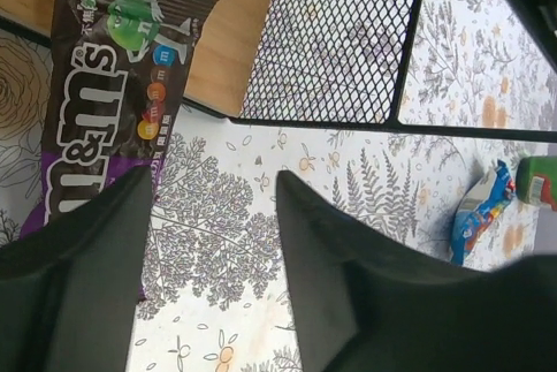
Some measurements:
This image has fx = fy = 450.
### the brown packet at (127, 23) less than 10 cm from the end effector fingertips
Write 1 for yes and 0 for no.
1

